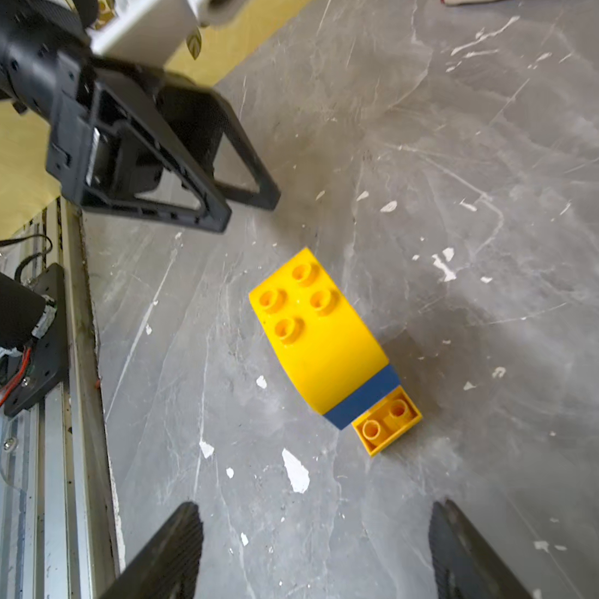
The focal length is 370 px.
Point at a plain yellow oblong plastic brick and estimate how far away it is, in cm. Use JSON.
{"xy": [331, 355], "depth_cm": 13.2}
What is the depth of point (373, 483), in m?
0.193
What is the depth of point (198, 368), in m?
0.287
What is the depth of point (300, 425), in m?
0.227
